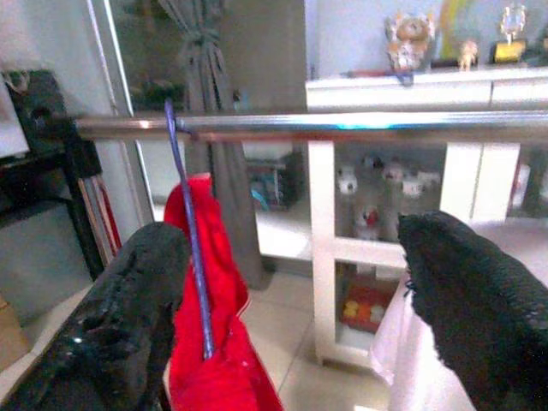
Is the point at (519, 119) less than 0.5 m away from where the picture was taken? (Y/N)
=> Y
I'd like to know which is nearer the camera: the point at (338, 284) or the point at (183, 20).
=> the point at (338, 284)
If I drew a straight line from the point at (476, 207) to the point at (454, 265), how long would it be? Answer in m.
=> 0.770 m
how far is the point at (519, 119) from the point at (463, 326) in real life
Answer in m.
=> 0.161 m
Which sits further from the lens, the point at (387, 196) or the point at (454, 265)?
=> the point at (387, 196)
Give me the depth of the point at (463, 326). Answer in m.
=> 0.074 m
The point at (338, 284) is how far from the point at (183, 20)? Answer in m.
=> 0.992 m
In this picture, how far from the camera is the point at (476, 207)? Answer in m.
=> 0.735 m
